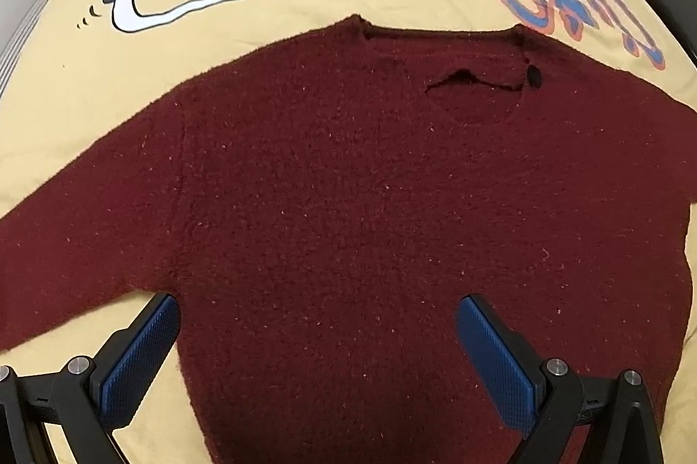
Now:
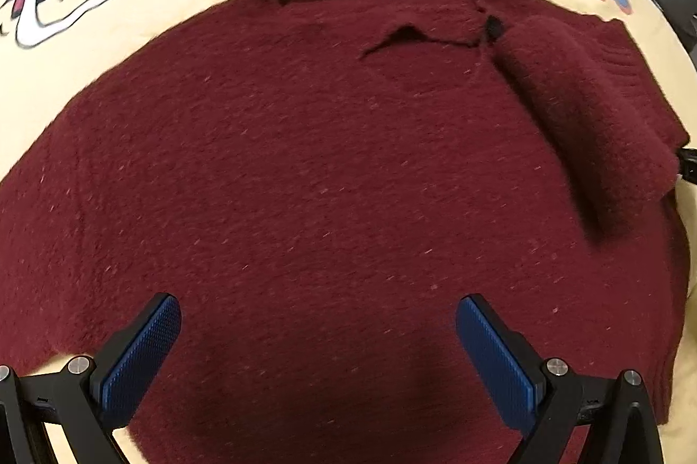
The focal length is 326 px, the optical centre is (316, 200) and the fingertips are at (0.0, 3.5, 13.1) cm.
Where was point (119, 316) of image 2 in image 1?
[206, 261]
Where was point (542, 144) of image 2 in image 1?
[561, 175]
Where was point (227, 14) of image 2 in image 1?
[323, 40]
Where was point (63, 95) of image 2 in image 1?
[169, 80]
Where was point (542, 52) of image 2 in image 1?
[573, 101]
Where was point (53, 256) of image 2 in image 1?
[145, 208]
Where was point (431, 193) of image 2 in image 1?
[467, 201]
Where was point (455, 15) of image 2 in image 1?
[503, 63]
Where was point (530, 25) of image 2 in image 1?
[566, 77]
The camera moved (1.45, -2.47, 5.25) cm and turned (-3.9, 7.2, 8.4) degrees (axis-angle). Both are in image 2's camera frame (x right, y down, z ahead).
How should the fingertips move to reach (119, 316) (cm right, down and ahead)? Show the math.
Same point in image 1: (206, 261)
Lens distortion: too large to triangulate
Estimated depth ≈ 15.7 cm
Right of the camera ≈ -11.5 cm
Down from the camera ≈ 6.8 cm
Offset = (right, down, depth) − fingertips = (-11.5, 6.8, 15.7) − (0.0, 3.5, 13.1) = (-11.5, 3.3, 2.6) cm
Would the fingertips close on that exact spot? no
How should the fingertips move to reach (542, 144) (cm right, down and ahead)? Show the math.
Same point in image 1: (561, 175)
Lens distortion: too large to triangulate
Estimated depth ≈ 18.1 cm
Right of the camera ≈ 15.5 cm
Down from the camera ≈ -3.8 cm
Offset = (right, down, depth) − fingertips = (15.5, -3.8, 18.1) − (0.0, 3.5, 13.1) = (15.5, -7.3, 5.0) cm
Would the fingertips close on that exact spot? no
